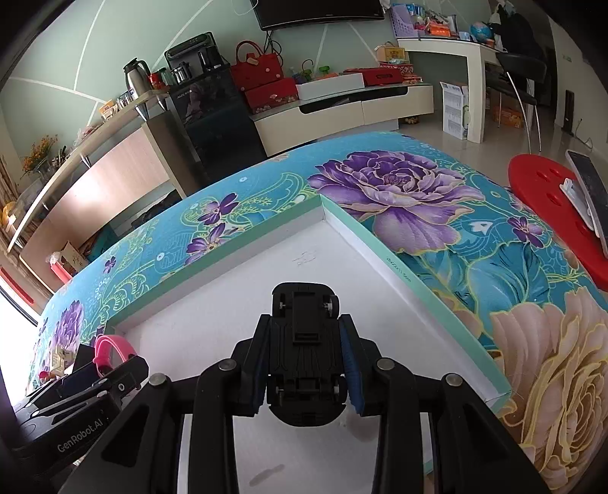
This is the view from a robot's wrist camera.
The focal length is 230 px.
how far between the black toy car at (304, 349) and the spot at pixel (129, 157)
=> 59.8 inches
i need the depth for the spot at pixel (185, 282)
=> 8.6 inches
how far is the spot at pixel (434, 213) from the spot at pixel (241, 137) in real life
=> 45.1 inches
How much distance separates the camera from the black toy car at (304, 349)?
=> 3.9 inches
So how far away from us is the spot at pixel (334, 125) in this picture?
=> 47.0 inches
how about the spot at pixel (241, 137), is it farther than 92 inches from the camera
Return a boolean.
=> false
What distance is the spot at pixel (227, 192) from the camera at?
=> 13.4 inches
